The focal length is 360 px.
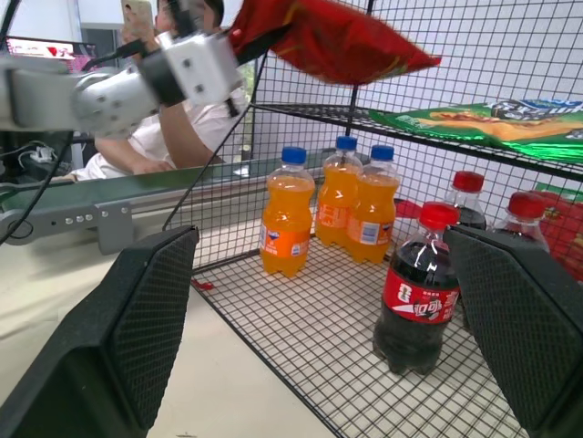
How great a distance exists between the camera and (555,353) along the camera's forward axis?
0.062 m

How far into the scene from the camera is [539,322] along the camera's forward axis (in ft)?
0.213

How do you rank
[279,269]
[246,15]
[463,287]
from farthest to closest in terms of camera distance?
1. [279,269]
2. [246,15]
3. [463,287]

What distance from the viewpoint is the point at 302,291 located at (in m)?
0.430

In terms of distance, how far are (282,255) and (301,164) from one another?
111mm

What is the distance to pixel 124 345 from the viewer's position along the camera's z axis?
60 mm

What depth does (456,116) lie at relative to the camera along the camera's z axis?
10.93 inches

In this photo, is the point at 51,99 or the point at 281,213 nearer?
the point at 51,99

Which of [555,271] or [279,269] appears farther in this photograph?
[279,269]

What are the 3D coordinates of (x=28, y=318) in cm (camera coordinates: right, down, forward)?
(-26.0, 10.0, 35.6)

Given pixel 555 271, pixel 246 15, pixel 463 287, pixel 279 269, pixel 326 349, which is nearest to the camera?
pixel 555 271

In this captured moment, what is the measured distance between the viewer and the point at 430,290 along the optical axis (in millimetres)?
302

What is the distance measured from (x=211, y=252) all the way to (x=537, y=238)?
0.380 metres

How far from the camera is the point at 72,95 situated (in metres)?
0.276

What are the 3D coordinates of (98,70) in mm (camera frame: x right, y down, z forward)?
(-153, -120, 289)

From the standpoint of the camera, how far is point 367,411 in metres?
0.286

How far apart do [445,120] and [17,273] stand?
0.492 m

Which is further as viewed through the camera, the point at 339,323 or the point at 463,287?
the point at 339,323

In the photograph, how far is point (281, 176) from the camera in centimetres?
42.4

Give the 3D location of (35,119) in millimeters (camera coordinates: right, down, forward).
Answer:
(-192, -75, 270)

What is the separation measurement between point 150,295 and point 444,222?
277 mm

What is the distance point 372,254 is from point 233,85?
12.08 inches

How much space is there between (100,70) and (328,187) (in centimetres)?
31.8
